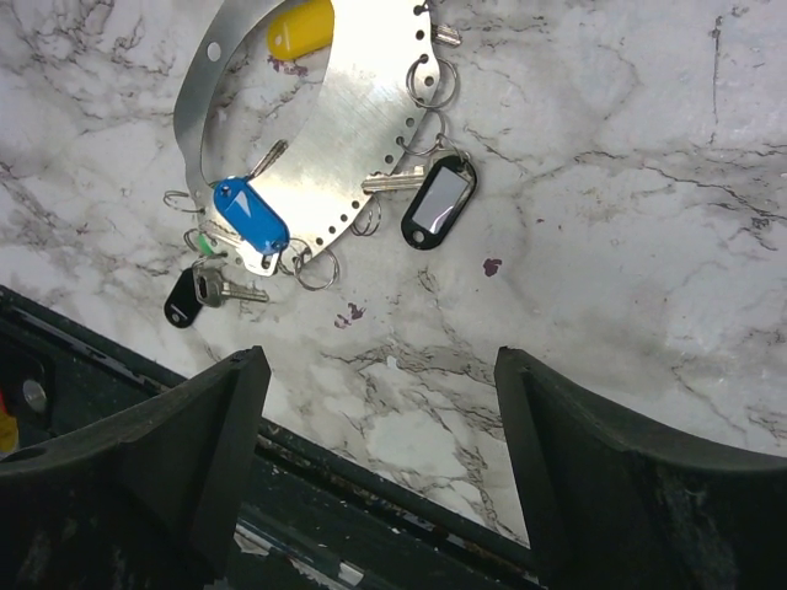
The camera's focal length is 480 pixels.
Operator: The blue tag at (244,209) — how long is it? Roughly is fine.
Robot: 50 millimeters.
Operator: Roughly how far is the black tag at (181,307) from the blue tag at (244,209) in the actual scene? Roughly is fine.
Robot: 94 millimeters.
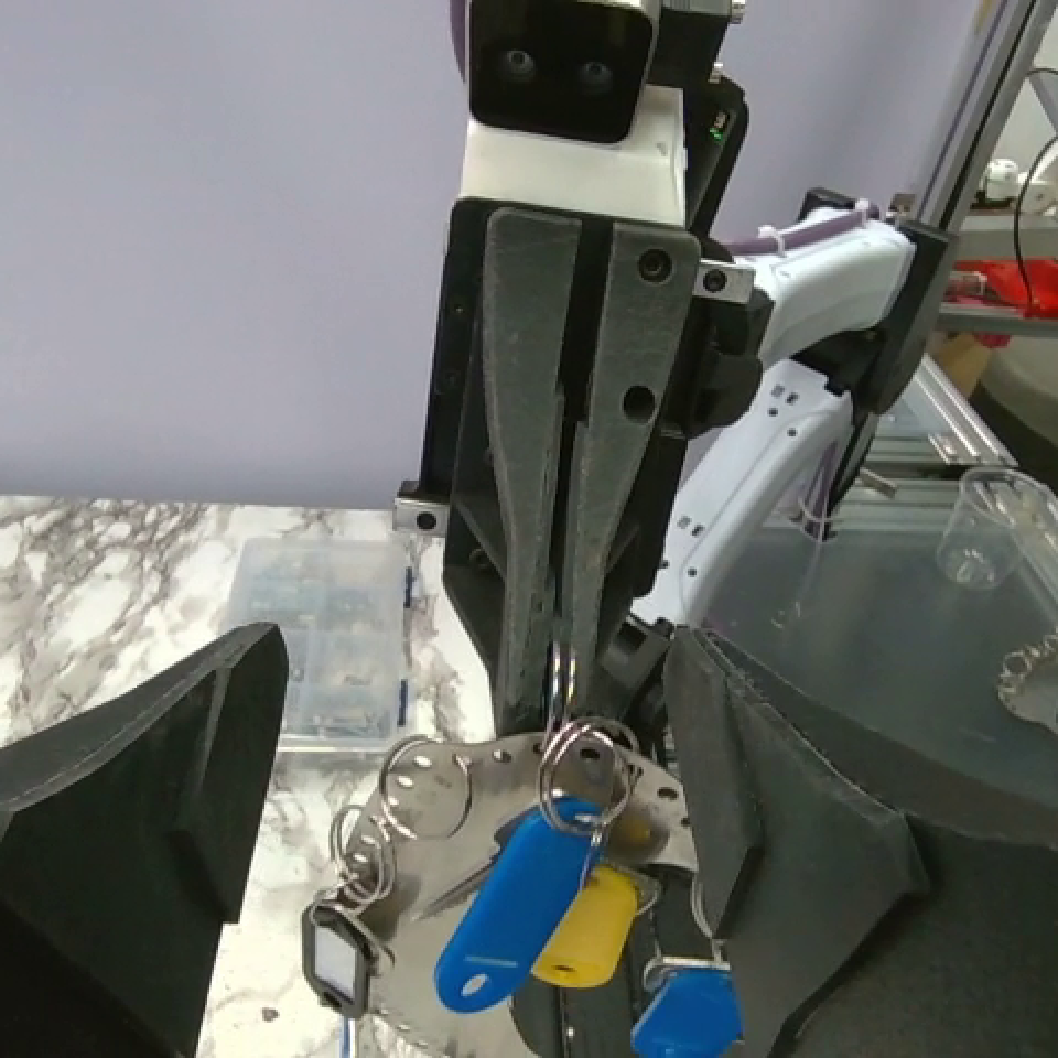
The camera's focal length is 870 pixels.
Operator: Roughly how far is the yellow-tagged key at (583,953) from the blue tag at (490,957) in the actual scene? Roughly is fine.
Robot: 23 millimeters.
